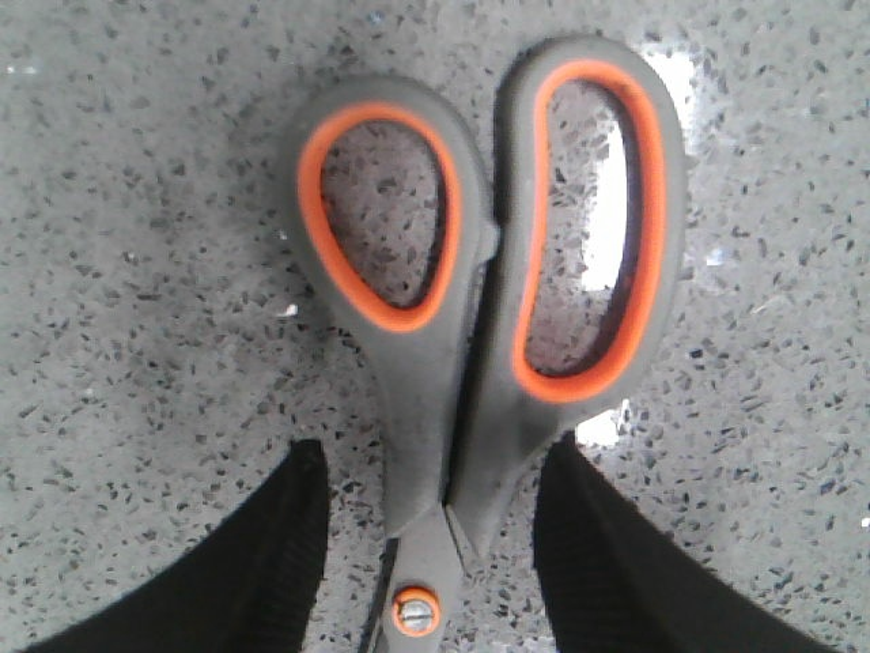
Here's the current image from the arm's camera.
How far above or below the gripper's pointing line does the scissors seen at <476, 271> sit in the in-hand camera? Answer: up 1.2 inches
The gripper needs to line up with the scissors seen at <476, 271>; what side-to-side move does that take? Answer: right 0.3 inches
Advance the TCP 2.5 inches along its approach direction: would it remain short of the scissors seen at <476, 271>? Reply YES or NO. Answer: NO
